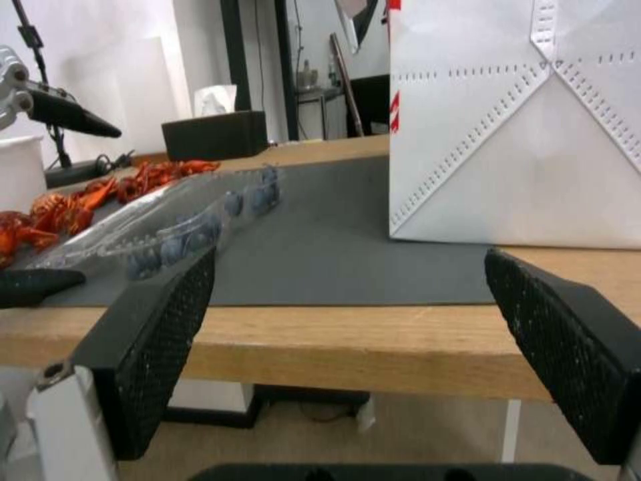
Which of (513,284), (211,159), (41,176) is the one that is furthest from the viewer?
(211,159)

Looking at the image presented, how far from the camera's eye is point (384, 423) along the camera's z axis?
1115mm

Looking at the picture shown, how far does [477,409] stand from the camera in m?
1.109

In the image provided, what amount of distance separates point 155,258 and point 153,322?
0.701 feet

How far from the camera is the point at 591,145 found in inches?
7.87

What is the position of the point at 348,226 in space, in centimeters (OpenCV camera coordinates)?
(2.5, -1.2, 31.4)

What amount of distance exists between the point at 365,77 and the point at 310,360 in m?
2.688

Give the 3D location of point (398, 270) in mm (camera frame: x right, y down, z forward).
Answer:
(54, 15, 230)

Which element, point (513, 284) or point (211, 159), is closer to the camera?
point (513, 284)

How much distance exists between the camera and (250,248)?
0.983 ft

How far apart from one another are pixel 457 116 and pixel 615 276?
12.1cm

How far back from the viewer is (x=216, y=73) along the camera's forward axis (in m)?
0.989

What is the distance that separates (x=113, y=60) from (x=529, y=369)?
1.065 m

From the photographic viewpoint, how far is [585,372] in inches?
2.97

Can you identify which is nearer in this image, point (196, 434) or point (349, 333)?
point (349, 333)

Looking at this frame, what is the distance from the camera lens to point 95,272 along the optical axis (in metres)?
0.297

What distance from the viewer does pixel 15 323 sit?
0.802ft

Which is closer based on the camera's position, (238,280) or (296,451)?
(238,280)

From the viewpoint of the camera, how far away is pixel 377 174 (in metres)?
0.467

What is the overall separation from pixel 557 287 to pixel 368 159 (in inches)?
18.57

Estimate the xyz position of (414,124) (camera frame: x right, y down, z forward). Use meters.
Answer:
(0.067, -0.065, 0.237)

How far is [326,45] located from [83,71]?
1932 millimetres

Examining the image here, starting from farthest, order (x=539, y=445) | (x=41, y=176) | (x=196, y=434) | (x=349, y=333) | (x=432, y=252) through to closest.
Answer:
(x=196, y=434) > (x=539, y=445) > (x=41, y=176) > (x=432, y=252) > (x=349, y=333)
